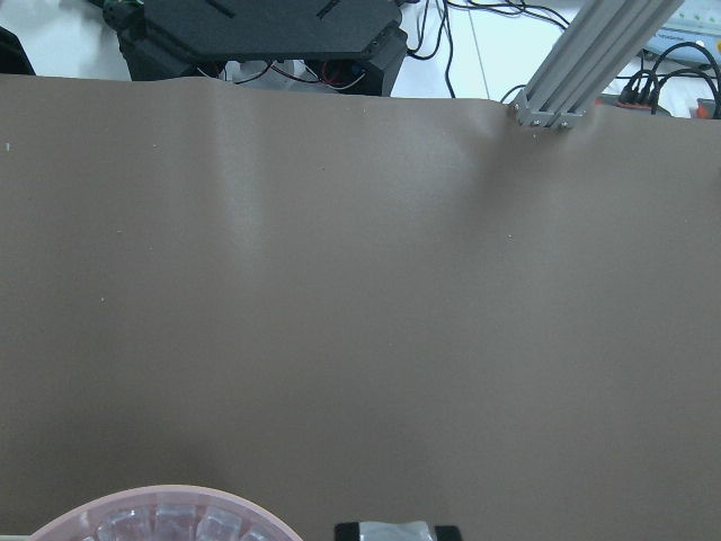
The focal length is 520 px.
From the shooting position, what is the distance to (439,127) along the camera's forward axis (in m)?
0.525

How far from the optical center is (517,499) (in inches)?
16.00

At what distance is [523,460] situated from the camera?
41.9 centimetres

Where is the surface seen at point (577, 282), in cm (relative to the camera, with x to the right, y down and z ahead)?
(20.3, 0.8, 49.2)

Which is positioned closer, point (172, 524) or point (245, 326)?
point (172, 524)

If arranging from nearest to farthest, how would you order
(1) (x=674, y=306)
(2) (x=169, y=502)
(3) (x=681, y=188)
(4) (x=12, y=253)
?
(2) (x=169, y=502) → (4) (x=12, y=253) → (1) (x=674, y=306) → (3) (x=681, y=188)

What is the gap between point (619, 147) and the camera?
1.860 ft

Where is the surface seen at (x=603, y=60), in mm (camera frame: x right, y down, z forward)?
(216, -190, 466)

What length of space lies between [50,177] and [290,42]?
0.246 metres

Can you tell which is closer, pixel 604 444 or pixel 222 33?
pixel 604 444

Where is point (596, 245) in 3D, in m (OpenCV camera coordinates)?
(0.230, -0.028, 0.513)

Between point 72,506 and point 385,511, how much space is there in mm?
214

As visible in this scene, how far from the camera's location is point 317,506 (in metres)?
0.376

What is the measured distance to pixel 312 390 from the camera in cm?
40.6

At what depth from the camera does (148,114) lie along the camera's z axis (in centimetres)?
46.4

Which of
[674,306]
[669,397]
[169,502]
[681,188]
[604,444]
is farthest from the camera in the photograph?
[681,188]

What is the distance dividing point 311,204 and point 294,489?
9.21 inches

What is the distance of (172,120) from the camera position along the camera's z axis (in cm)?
46.6

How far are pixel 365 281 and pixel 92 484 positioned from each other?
9.79 inches

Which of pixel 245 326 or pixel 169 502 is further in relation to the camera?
pixel 245 326

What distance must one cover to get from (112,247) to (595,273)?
430 millimetres

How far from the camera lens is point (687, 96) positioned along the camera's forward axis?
0.769 m

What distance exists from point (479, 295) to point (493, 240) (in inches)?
2.34
